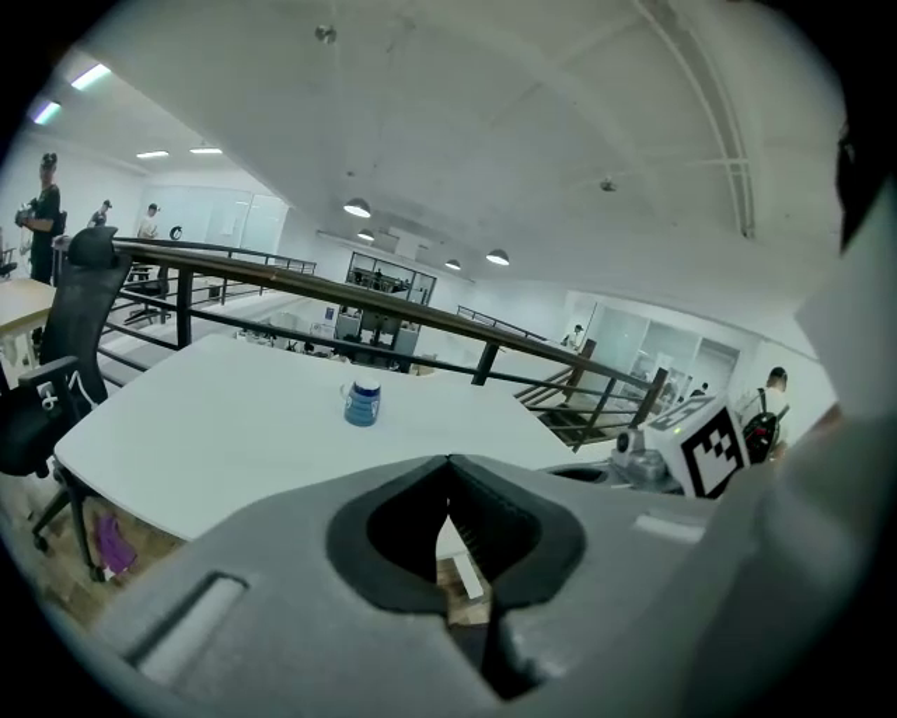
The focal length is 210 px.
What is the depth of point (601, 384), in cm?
437.3
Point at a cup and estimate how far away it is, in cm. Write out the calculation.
Pixel: (362, 403)
Endpoints: (360, 377), (360, 424)
Size in pixels = 424 - 377 = 47 px
Physical size ≈ 10.6 cm
Depth = focal length * physical size / size in pixels = 210 * 10.6 / 47 = 47.4 cm
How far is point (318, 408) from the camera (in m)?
0.449
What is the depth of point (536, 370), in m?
3.652
